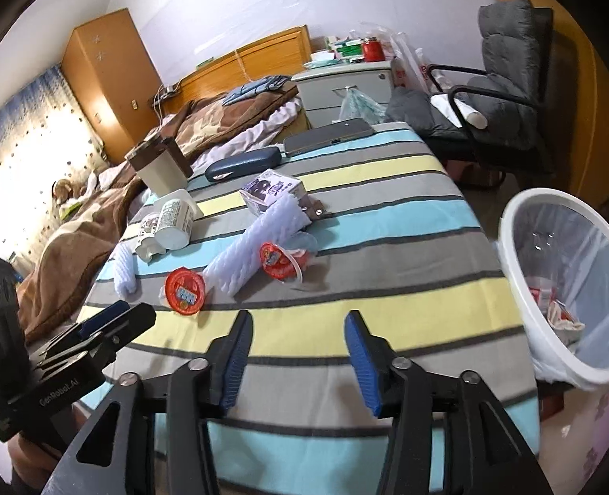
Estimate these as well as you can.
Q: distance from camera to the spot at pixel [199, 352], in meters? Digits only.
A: 0.184
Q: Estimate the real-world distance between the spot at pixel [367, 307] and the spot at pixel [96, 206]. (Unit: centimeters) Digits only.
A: 142.9
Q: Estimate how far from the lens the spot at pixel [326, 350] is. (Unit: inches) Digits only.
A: 6.3
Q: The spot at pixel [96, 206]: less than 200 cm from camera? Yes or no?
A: Yes
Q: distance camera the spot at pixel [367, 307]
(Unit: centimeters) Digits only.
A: 17.5
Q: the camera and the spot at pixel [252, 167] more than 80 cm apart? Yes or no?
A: No
